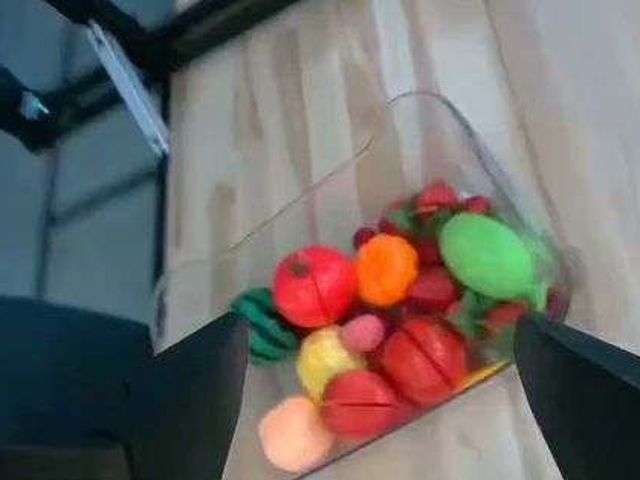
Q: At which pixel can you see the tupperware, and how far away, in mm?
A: [371, 145], 434 mm
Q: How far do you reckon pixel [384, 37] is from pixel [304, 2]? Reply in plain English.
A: The segment joining pixel [384, 37] and pixel [304, 2] has a length of 123 mm.
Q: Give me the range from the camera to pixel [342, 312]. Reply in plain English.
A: From the lens, pixel [342, 312] is about 348 mm away.
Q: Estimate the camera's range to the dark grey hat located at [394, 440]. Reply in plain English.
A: I can't answer that: there isn't a dark grey hat in the photo.
